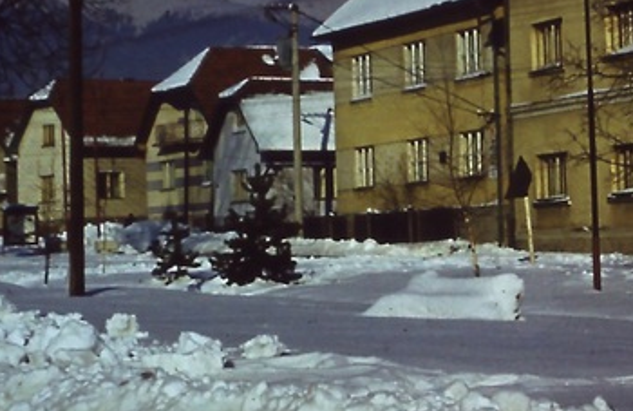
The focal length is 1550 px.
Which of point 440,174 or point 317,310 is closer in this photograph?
point 317,310

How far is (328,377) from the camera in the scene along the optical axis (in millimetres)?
11310

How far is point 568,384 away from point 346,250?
3069cm

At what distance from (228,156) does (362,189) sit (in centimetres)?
2137

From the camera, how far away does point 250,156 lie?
70785 mm

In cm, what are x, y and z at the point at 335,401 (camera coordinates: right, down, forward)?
(10, 103, 823)

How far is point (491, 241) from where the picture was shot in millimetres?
46152

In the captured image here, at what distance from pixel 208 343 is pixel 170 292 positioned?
14.0m

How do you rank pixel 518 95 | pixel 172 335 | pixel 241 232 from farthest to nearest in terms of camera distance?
pixel 518 95 > pixel 241 232 > pixel 172 335

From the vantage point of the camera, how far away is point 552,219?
42.4m

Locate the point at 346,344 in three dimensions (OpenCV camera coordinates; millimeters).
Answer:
(304, 1411, 15752)

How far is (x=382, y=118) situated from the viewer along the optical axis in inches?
2040

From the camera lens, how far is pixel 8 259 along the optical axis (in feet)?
130

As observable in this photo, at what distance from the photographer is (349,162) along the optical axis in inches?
2115

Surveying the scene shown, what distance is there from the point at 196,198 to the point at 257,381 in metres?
69.1

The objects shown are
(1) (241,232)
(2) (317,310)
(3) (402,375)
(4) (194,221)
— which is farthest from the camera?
(4) (194,221)

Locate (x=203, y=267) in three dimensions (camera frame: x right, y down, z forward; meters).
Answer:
(-2.43, 1.33, 33.68)

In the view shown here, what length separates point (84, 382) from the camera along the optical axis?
34.3ft

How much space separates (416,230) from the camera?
49036 mm

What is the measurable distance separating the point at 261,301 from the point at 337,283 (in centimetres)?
444

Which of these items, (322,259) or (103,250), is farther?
(103,250)

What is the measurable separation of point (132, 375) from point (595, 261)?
16666mm
